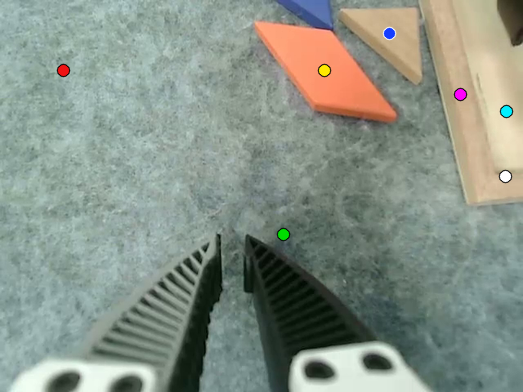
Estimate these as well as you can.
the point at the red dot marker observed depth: 17.0 cm
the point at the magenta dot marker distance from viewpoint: 15.0 cm
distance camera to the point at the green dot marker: 14.6 cm
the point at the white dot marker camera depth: 14.0 cm
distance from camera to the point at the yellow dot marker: 15.5 cm
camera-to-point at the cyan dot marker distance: 14.7 cm
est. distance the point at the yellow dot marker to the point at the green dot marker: 7.1 cm
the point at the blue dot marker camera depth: 16.0 cm
